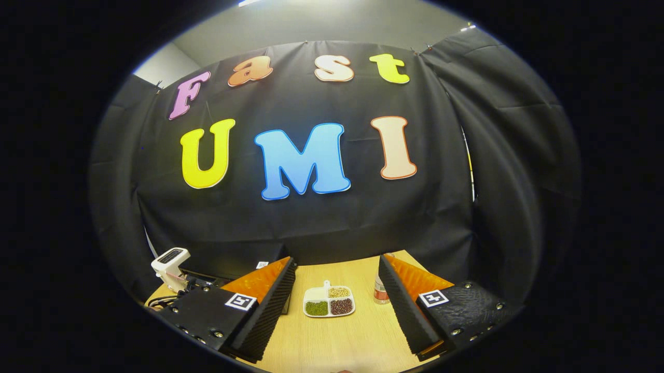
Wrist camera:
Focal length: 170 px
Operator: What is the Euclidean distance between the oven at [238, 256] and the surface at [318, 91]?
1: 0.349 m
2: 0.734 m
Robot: 2
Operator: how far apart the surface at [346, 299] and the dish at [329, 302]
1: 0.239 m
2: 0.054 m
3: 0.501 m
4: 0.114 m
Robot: 2
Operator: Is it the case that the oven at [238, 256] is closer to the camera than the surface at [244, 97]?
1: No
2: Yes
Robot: 2
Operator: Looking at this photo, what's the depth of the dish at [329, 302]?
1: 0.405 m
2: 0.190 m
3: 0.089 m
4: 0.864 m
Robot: 1
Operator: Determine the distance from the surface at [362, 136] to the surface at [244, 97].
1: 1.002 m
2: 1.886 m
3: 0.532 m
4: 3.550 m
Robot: 3
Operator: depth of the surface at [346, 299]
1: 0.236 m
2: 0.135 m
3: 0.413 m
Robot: 3
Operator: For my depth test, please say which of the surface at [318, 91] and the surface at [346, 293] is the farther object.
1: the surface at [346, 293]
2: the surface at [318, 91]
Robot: 2
